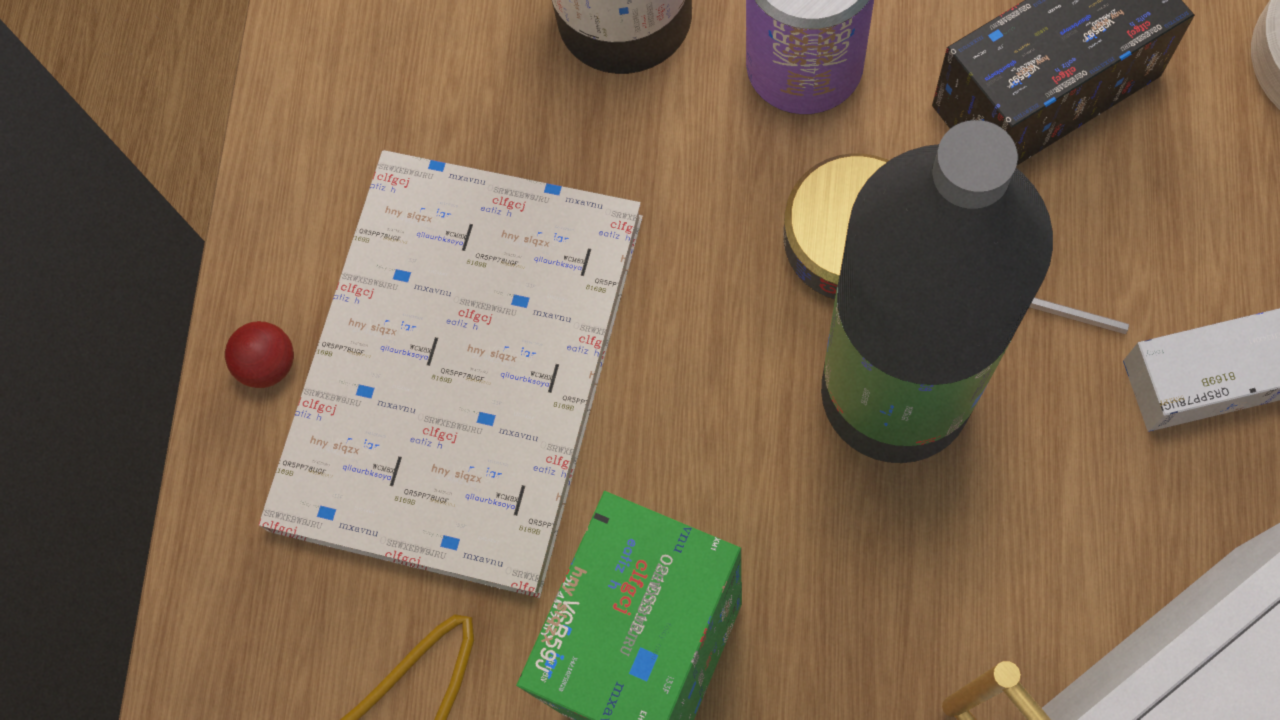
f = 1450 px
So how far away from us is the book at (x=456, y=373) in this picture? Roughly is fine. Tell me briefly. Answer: Depth: 848 mm.
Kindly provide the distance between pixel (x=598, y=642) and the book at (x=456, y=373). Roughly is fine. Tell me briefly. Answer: Straight line: 253 mm.
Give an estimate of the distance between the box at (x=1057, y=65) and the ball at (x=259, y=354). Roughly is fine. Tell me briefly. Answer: Best guess: 488 mm.
